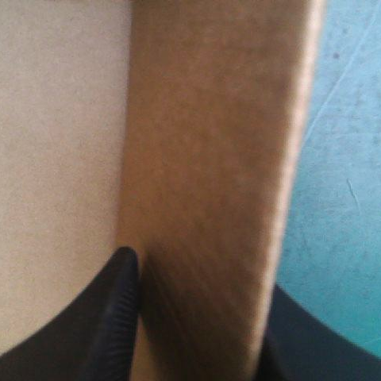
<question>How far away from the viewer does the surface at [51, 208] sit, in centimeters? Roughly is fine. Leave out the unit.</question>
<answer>17</answer>
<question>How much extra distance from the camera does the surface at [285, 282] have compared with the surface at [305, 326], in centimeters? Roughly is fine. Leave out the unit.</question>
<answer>10</answer>
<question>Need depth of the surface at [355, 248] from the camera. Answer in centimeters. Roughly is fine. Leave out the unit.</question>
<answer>18</answer>
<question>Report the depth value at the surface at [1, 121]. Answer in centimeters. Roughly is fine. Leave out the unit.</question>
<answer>16</answer>
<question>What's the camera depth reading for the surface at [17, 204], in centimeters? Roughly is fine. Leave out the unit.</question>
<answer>17</answer>
